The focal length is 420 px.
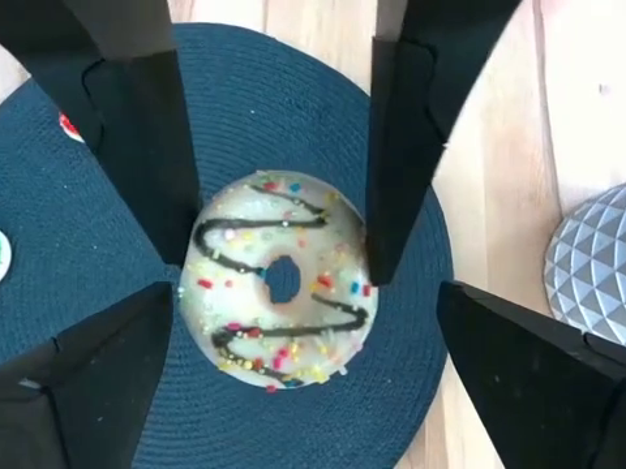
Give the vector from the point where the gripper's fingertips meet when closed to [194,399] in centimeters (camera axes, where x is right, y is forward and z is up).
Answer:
(-8.0, 16.8, -9.2)

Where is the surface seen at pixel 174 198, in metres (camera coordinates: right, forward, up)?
(-0.030, 0.089, 0.008)

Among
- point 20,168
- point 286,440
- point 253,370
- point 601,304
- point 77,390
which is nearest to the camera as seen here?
point 77,390

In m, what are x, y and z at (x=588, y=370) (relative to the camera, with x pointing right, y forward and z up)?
(0.041, 0.067, -0.020)

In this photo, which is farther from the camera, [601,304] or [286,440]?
[286,440]

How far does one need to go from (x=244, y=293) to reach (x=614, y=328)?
24.0cm

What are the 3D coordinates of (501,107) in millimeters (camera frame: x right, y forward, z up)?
(139, 327, 95)

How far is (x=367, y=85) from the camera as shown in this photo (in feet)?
1.064

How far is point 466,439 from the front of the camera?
0.284 m

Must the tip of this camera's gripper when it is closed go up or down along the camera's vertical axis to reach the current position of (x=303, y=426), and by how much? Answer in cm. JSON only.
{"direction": "down", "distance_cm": 10.8}

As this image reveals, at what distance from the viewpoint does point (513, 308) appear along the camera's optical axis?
0.092 meters

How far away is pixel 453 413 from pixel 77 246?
0.282 meters

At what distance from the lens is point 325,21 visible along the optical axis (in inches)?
13.08

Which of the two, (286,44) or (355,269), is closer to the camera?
(355,269)

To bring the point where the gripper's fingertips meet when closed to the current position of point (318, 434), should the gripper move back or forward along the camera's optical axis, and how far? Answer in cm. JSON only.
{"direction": "forward", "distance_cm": 16.7}

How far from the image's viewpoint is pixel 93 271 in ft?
0.943

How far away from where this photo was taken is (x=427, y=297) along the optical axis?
296 mm

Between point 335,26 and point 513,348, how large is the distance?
310 millimetres

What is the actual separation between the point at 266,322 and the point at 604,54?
0.373 m

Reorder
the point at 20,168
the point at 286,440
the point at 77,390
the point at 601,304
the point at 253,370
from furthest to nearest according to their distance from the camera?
1. the point at 20,168
2. the point at 286,440
3. the point at 601,304
4. the point at 253,370
5. the point at 77,390

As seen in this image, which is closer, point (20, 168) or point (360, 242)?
point (360, 242)

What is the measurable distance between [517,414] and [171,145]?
87 millimetres

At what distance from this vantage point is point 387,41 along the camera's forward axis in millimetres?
75

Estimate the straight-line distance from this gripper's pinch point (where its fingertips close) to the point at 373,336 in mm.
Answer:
191

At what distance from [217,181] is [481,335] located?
243 mm

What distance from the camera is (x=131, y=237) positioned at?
29.3cm

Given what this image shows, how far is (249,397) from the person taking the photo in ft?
0.915
